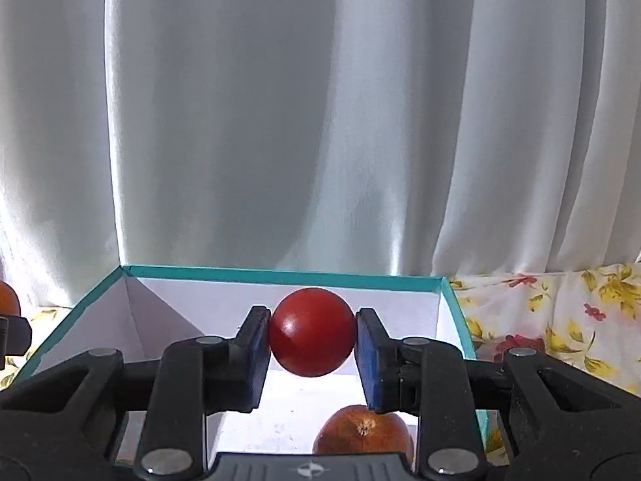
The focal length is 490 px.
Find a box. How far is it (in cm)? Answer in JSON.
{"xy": [142, 309], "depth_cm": 41.9}
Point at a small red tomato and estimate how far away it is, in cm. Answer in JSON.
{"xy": [312, 332], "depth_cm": 12.8}
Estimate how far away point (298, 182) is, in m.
0.492
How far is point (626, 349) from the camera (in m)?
0.399
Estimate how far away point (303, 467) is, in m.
0.056
